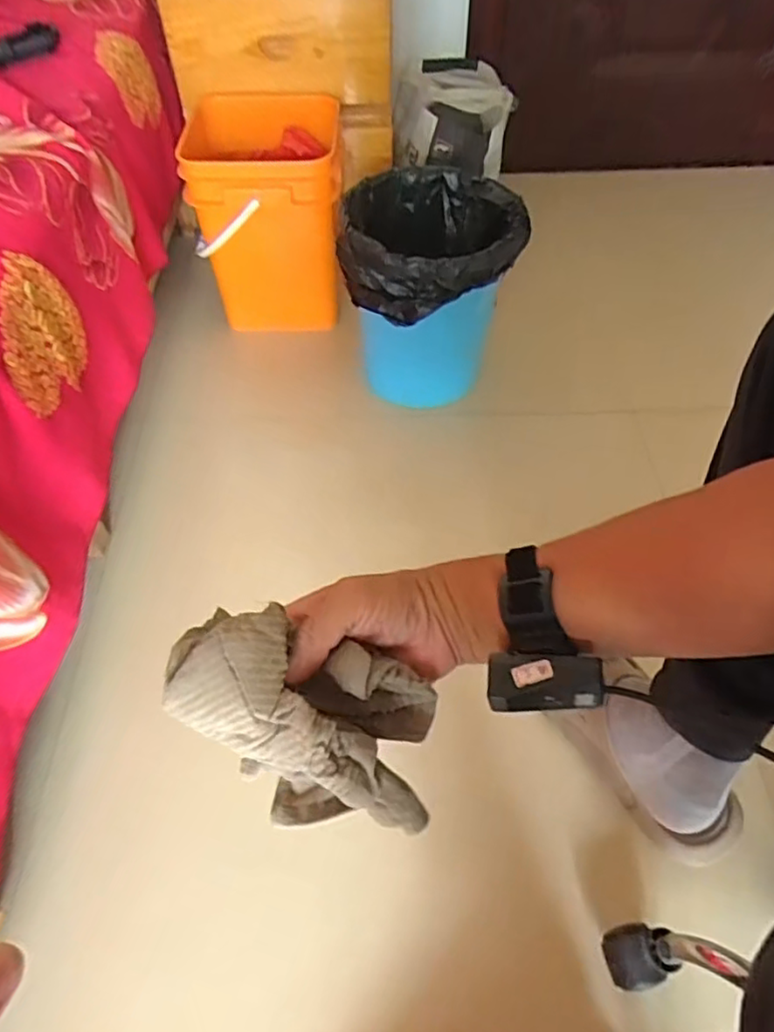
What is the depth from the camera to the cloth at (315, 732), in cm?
42.1
